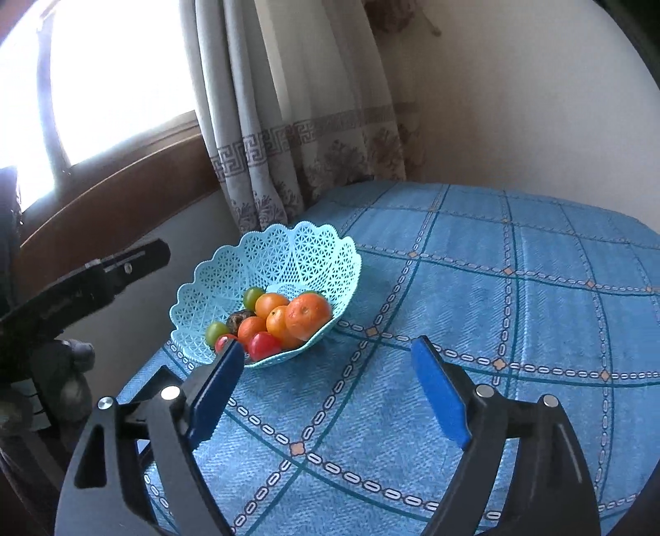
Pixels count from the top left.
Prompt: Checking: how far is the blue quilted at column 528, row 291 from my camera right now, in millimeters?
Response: Its depth is about 218 mm.

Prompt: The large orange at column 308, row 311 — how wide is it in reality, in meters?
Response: Just about 0.039 m.

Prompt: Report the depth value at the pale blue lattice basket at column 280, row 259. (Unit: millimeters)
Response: The depth is 340 mm.

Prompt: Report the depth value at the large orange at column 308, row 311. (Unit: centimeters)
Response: 19.4 cm.

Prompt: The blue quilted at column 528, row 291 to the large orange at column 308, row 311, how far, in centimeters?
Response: I'd say 23.9 cm.

